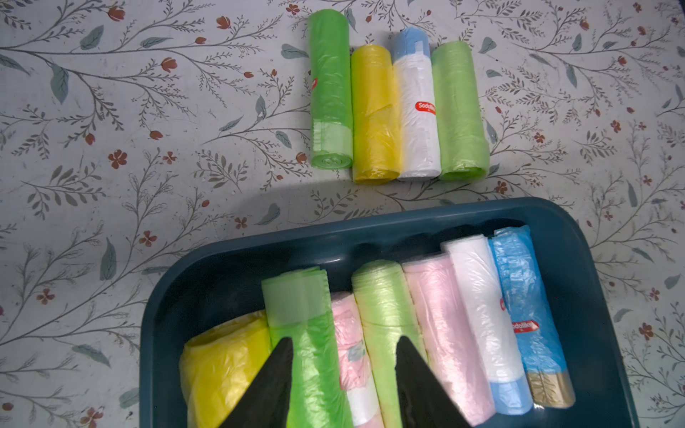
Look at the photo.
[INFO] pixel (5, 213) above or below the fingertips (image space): above
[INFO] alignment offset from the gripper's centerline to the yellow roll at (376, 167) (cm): 3.3 to the right / 2.3 up
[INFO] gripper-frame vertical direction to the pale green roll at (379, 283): down
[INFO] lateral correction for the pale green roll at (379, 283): right
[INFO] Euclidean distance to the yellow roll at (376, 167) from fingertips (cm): 16.1
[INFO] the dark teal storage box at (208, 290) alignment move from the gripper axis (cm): 11.6 to the left / 6.3 down
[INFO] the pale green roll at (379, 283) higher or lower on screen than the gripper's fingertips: higher
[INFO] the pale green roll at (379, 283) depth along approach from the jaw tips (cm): 8.8
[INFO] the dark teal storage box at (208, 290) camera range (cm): 20.9
